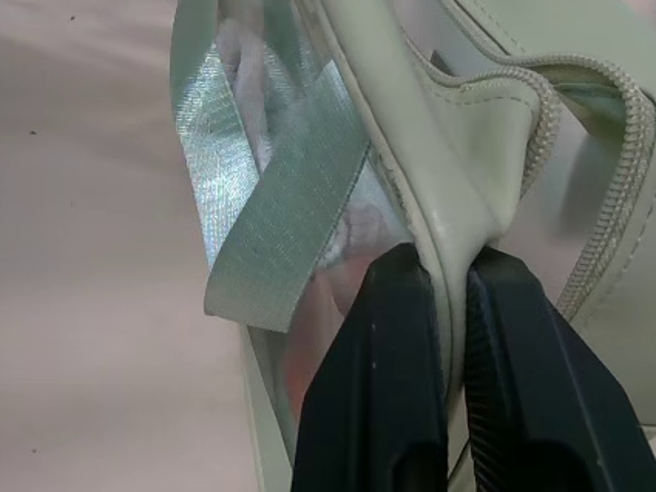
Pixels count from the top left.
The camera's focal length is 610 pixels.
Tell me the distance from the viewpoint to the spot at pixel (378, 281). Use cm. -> 7.8
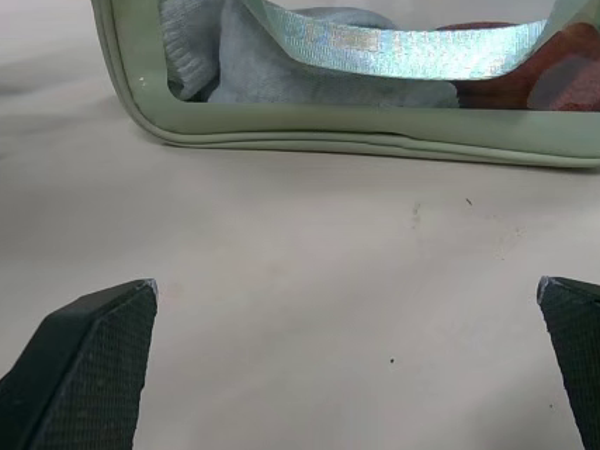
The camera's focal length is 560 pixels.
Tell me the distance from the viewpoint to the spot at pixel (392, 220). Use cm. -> 22.7
